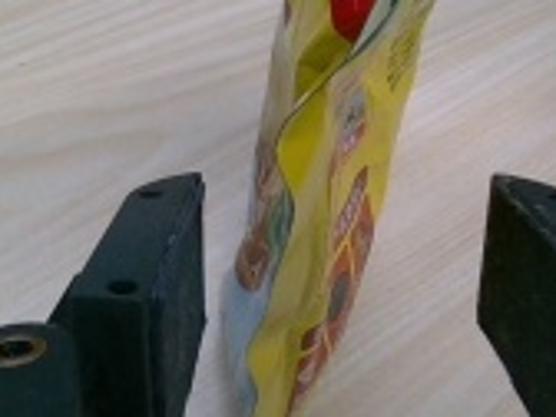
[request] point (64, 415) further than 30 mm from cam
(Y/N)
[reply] Y
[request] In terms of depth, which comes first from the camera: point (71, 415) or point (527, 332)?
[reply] The nearer one is point (71, 415).
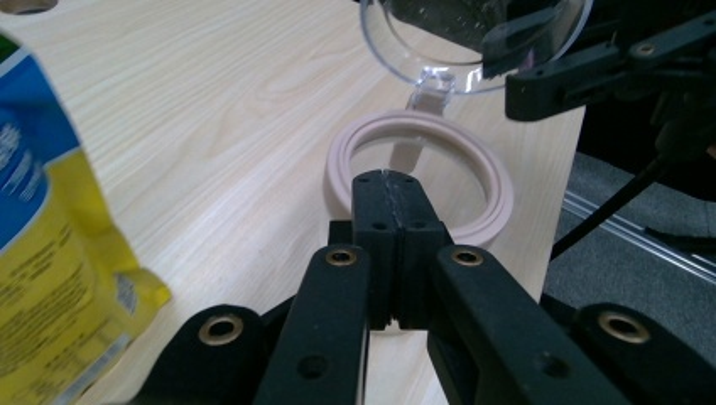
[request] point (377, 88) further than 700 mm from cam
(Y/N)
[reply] N
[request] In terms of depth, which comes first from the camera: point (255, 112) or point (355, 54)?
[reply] The nearer one is point (255, 112).
